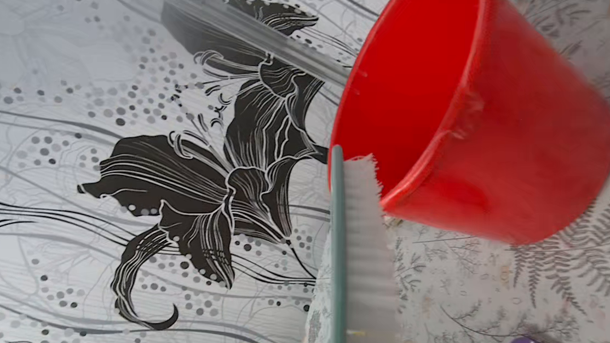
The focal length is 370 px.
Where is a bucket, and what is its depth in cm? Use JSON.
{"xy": [482, 123], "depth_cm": 23.0}
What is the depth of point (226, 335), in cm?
77.3
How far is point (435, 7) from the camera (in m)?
0.327
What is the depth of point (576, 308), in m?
0.298
